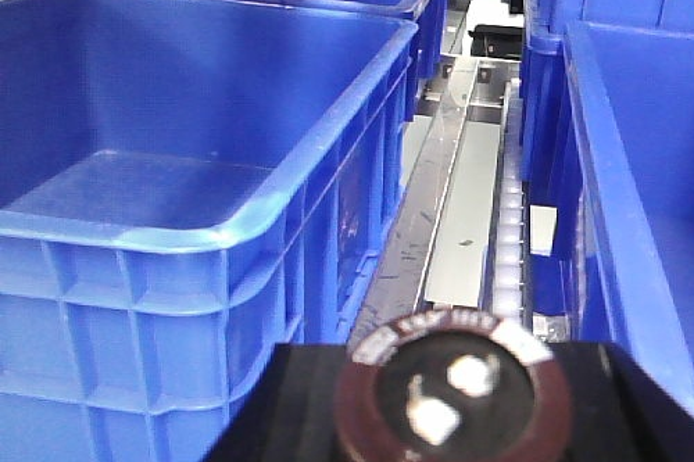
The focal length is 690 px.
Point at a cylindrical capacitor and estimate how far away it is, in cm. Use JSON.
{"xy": [454, 401], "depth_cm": 8.5}
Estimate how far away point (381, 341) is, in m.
0.092
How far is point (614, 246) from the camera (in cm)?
25.1
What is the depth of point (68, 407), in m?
0.272
